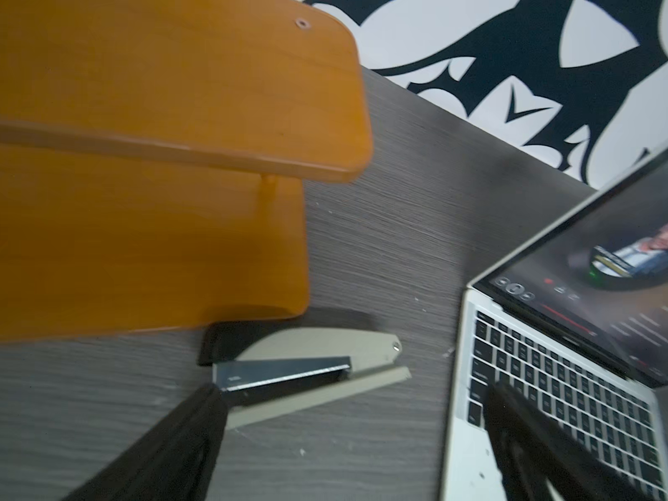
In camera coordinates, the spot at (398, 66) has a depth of 0.395 m.
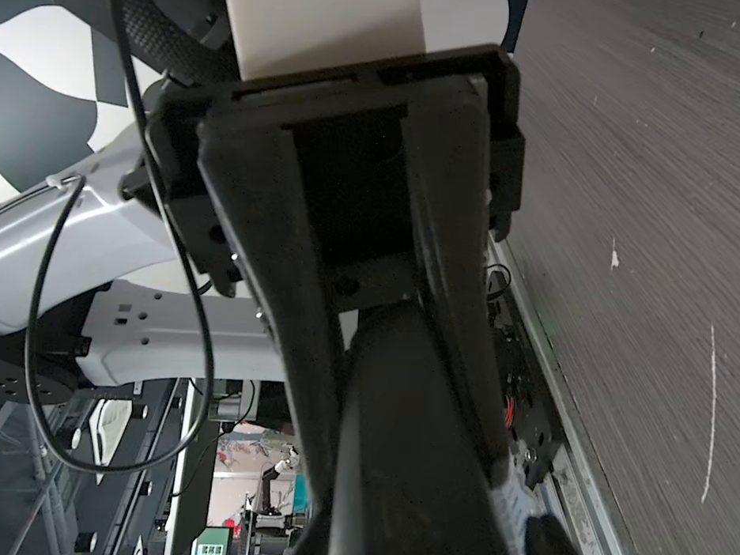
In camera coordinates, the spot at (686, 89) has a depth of 0.273 m.
